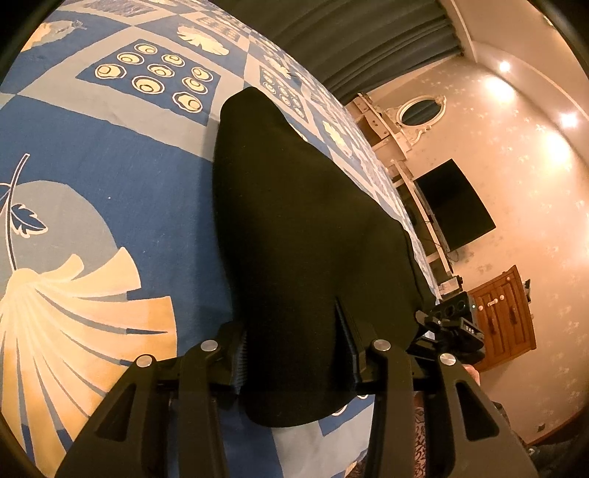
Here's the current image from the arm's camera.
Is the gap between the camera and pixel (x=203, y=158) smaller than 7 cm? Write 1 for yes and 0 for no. 0
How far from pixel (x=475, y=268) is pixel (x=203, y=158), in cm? 225.8 cm
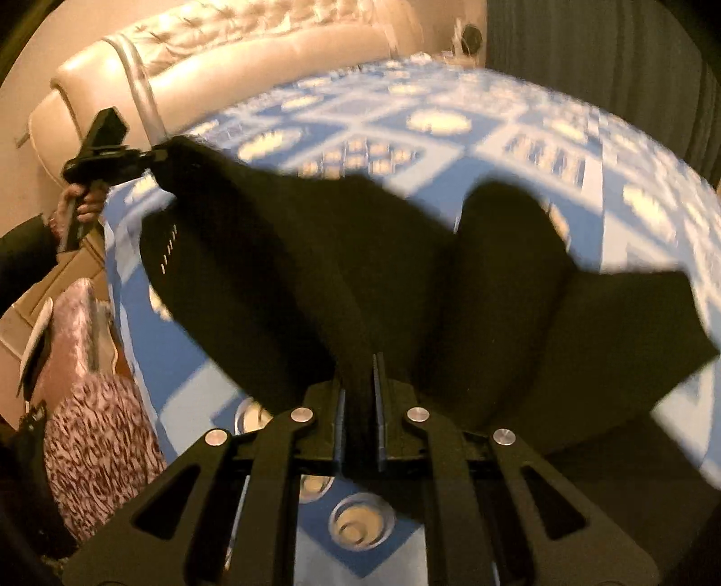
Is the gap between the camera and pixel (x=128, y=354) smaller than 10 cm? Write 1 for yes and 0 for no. 0
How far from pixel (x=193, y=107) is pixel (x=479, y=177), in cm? 95.6 cm
